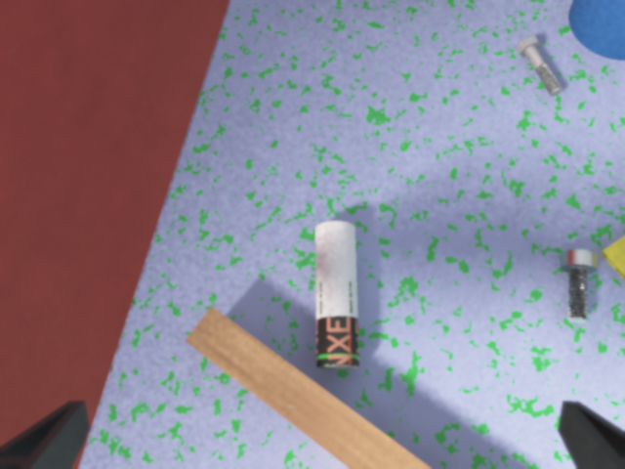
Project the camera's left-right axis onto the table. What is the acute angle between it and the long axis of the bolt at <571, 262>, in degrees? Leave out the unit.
80
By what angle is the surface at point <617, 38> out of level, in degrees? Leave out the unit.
88
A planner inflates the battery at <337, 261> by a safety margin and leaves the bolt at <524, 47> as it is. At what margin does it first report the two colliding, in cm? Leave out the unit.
9.4
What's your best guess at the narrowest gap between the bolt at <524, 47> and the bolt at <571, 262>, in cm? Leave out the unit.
6.5
